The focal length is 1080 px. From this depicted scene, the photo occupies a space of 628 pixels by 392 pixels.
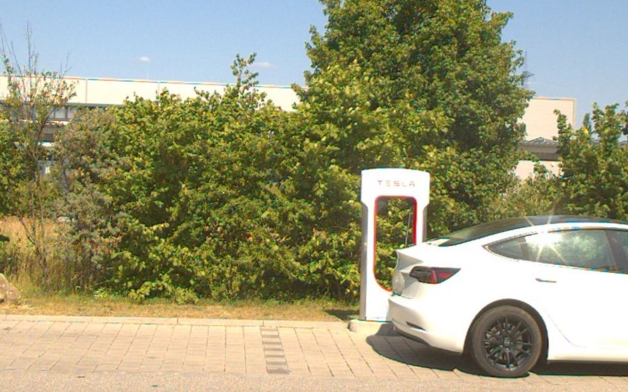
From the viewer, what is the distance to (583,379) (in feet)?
33.5

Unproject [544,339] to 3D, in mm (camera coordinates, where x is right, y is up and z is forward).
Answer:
(2139, -1263, 10205)

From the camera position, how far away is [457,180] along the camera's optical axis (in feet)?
57.1

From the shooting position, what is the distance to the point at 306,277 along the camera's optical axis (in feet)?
49.1

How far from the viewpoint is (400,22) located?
17903 millimetres

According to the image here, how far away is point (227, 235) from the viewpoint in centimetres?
1526

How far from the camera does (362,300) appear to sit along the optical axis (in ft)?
48.9

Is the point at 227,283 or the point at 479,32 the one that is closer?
the point at 227,283

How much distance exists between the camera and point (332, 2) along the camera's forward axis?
1874 cm

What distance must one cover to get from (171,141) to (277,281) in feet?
8.42

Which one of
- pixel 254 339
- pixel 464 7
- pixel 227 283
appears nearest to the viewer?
pixel 254 339

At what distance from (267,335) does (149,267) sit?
3.52m

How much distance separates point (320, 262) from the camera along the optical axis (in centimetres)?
1479

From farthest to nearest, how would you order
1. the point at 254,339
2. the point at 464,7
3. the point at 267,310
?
the point at 464,7
the point at 267,310
the point at 254,339

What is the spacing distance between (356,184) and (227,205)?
1782 millimetres

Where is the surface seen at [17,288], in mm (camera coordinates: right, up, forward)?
(-4211, -1257, 15129)

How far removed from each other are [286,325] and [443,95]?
229 inches

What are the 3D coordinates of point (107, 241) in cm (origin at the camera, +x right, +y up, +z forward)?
(-292, -62, 1510)

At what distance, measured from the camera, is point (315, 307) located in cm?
1450

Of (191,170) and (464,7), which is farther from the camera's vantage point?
(464,7)

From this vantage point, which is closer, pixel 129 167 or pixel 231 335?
pixel 231 335

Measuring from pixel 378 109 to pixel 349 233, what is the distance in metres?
3.21

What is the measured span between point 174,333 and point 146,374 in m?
2.47
